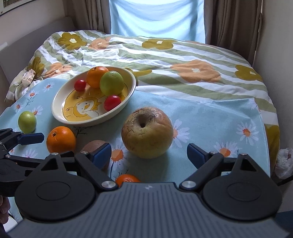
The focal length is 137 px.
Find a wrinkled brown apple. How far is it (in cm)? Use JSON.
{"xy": [147, 131], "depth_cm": 16.3}
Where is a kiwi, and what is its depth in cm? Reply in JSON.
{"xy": [92, 145], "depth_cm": 18.3}
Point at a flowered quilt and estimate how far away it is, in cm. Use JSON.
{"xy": [164, 54], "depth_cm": 85.8}
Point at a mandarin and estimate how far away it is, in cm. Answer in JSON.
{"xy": [127, 178], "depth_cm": 15.1}
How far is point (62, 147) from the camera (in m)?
0.179
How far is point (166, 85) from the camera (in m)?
0.622
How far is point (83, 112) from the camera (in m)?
0.266
